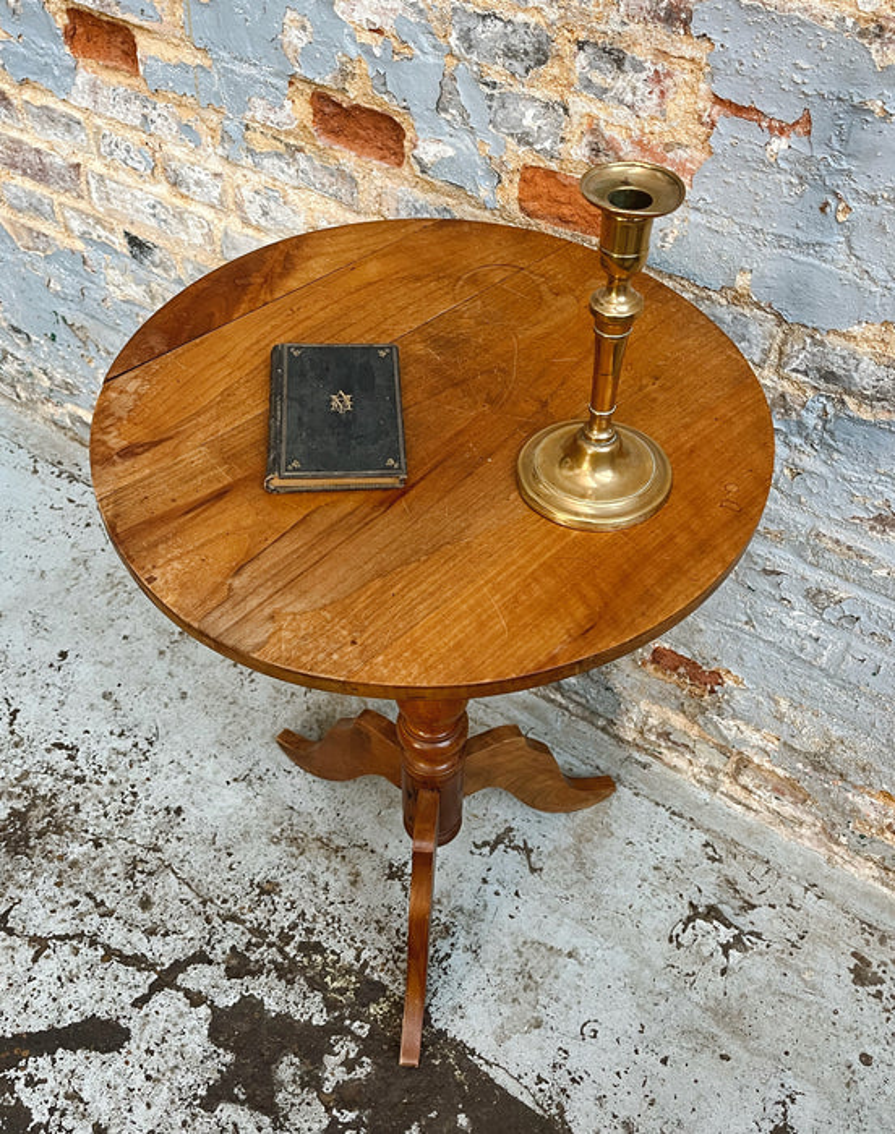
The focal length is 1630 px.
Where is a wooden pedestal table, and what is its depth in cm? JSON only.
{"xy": [454, 512], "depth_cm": 126.0}
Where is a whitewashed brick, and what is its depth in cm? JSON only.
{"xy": [149, 211], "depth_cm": 187.2}
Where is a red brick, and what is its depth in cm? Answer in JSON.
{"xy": [359, 128], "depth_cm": 161.8}
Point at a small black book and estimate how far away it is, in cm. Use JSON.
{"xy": [334, 418], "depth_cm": 130.2}
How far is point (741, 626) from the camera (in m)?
1.661
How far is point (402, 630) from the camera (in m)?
1.186
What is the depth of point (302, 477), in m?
1.263
